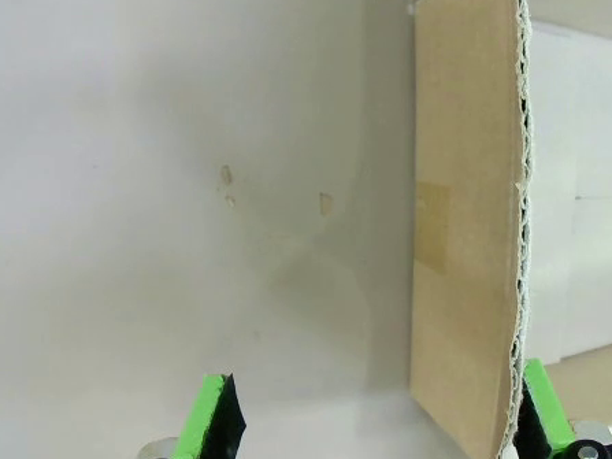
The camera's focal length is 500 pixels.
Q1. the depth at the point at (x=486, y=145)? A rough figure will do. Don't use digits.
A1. twenty-one centimetres

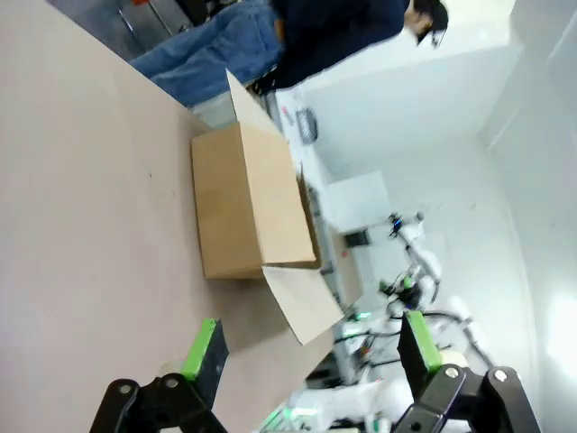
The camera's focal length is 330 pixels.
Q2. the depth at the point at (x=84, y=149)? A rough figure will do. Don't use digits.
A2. thirty-two centimetres

